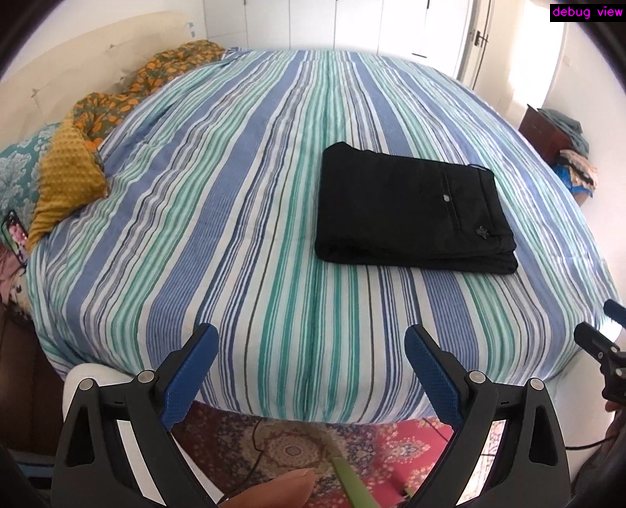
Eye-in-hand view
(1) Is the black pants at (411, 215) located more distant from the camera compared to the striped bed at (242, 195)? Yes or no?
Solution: No.
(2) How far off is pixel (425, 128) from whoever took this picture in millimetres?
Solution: 506 mm.
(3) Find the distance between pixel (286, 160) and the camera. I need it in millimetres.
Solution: 412 mm.
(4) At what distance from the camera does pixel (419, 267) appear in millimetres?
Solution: 281 mm.
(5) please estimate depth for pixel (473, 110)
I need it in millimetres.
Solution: 677 mm.
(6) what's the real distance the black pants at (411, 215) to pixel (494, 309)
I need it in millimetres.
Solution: 164 mm.
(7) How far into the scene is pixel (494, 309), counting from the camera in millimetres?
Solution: 231 mm.
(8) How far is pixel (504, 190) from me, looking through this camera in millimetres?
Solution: 398 mm.
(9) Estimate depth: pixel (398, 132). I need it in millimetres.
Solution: 483 mm.
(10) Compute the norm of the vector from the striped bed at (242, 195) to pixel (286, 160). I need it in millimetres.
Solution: 114 mm.
